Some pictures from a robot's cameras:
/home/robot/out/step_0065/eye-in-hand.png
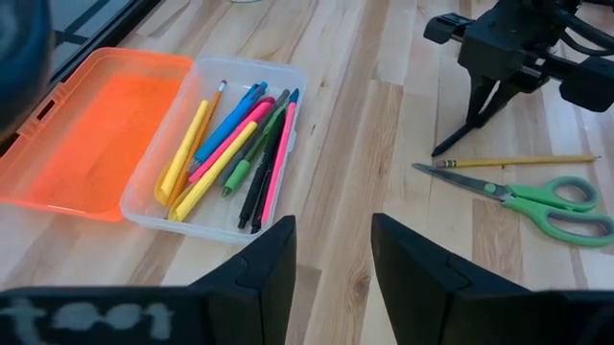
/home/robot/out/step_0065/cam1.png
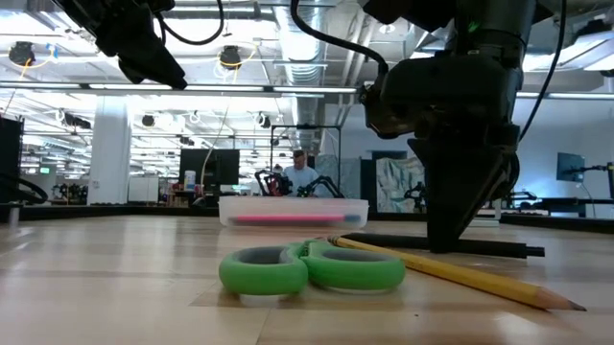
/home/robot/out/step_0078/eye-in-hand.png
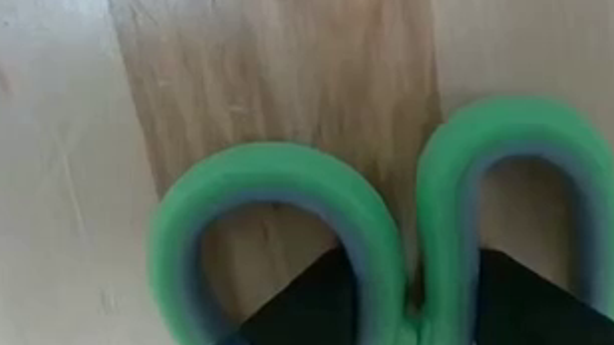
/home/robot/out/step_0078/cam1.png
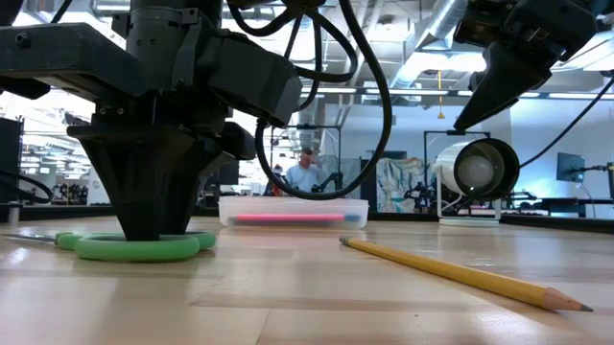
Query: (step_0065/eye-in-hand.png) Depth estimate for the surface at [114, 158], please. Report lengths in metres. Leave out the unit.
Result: 0.331
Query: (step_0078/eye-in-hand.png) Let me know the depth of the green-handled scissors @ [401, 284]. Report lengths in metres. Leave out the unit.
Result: 0.086
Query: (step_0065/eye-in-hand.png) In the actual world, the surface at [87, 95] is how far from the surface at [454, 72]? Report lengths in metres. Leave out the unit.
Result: 0.471
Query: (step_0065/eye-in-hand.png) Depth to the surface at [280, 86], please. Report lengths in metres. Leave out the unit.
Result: 0.381
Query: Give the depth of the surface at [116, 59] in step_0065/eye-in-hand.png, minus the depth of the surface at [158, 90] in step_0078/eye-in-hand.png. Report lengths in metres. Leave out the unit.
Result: 0.306
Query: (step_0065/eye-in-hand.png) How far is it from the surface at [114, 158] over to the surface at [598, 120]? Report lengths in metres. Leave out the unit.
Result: 0.575
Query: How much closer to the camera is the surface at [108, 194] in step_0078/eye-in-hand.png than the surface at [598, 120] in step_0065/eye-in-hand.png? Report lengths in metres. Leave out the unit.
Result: 0.291
